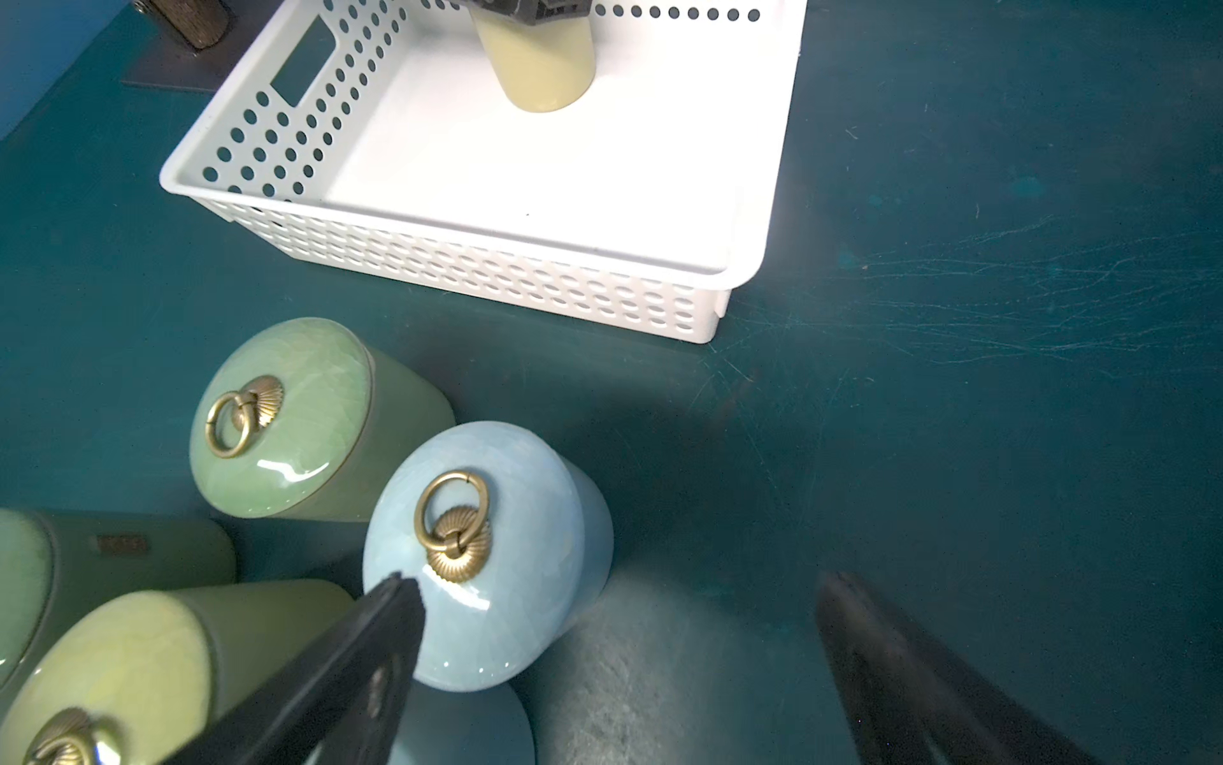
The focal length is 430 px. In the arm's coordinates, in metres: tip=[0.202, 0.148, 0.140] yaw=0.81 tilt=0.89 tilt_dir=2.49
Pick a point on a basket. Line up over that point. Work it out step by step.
Basket: at (363, 145)
Spot straight below the gripper: (650, 587)
Error right in the picture ~ -0.227 m
Error up in the picture ~ 0.305 m
Picture right, in the arm's axes = (cos(yaw), sin(yaw)) = (cos(0.81), sin(0.81)) = (0.689, 0.724)
Picture up, in the arm's axes = (-sin(yaw), cos(yaw)) = (-0.724, 0.689)
Move = error right * picture right + error up * picture up = -0.227 * (0.689, 0.724) + 0.305 * (-0.724, 0.689) = (-0.377, 0.046) m
Target = tip + move = (0.202, 0.148) + (-0.377, 0.046) = (-0.175, 0.194) m
Distance to move = sqrt((-0.377)**2 + 0.046**2) = 0.380 m
Already lined up (within 0.02 m)? 0.380 >= 0.02, so no
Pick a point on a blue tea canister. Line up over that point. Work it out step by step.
Blue tea canister: at (490, 521)
Spot straight below the gripper: (650, 587)
Error right in the picture ~ -0.048 m
Error up in the picture ~ 0.022 m
Picture right, in the arm's axes = (cos(yaw), sin(yaw)) = (cos(0.81), sin(0.81)) = (0.689, 0.724)
Picture up, in the arm's axes = (-sin(yaw), cos(yaw)) = (-0.724, 0.689)
Move = error right * picture right + error up * picture up = -0.048 * (0.689, 0.724) + 0.022 * (-0.724, 0.689) = (-0.049, -0.020) m
Target = tip + move = (0.202, 0.148) + (-0.049, -0.020) = (0.153, 0.128) m
Distance to move = sqrt((-0.049)**2 + (-0.020)**2) = 0.053 m
Already lined up (within 0.02 m)? 0.053 >= 0.02, so no
